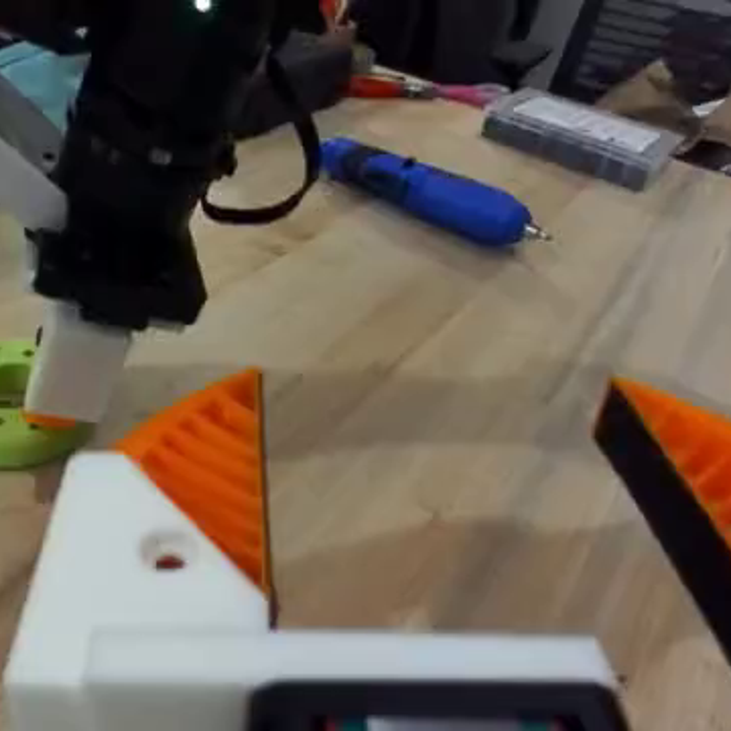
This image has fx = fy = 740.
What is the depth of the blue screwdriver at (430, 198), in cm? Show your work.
Physical size ≈ 4.4 cm
Edges: (422, 220), (442, 171)
Size in the image = √((442 - 422)² + (220 - 171)²) = 53 px
Distance = focal length × physical size / size in the image = 740 × 4.4 / 53 = 61.4 cm
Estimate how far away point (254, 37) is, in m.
0.249
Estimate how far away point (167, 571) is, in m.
0.130
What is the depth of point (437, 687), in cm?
9.6
